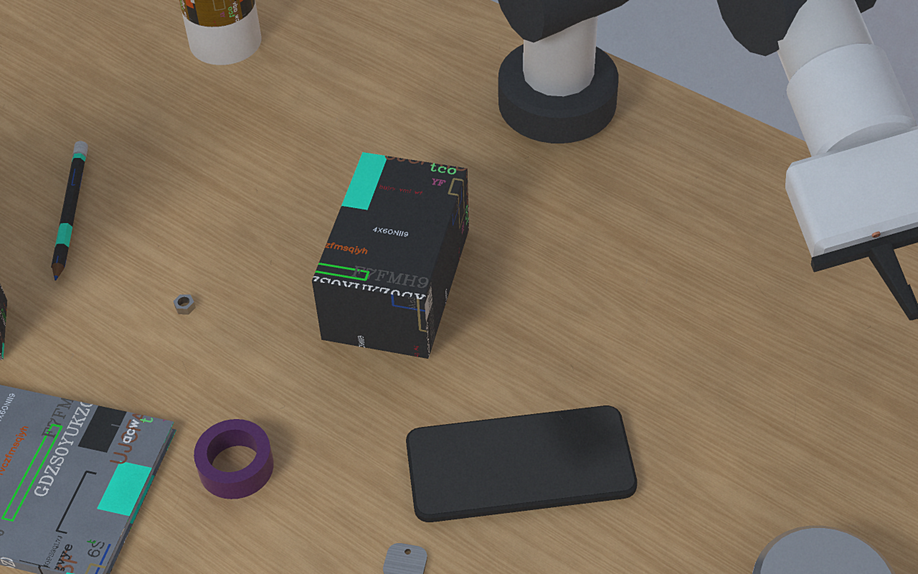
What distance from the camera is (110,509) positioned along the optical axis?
88.3 cm

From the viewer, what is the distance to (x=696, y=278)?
3.296 ft

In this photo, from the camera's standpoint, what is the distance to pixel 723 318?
3.219ft

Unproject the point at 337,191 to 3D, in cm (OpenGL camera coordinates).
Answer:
(-9.2, 7.2, -106.7)

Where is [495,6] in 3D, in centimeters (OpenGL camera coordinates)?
(3.1, 23.8, -120.1)

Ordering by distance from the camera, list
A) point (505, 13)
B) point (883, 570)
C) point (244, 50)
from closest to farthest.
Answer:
point (883, 570) < point (505, 13) < point (244, 50)

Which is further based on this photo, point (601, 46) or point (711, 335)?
point (601, 46)

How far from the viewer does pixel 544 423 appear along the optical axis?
91.9cm

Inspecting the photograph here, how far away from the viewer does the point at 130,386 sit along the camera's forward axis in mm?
956

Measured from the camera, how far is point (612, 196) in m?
1.057

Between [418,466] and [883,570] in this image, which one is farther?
[418,466]

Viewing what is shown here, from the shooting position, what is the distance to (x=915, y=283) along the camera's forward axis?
0.996m

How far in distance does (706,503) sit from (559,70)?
351mm

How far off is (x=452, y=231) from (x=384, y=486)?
186 mm

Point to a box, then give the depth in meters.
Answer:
(392,255), 0.939 meters

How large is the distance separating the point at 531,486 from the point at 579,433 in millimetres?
51

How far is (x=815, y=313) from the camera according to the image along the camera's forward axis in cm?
98.1

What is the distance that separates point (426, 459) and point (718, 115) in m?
0.391
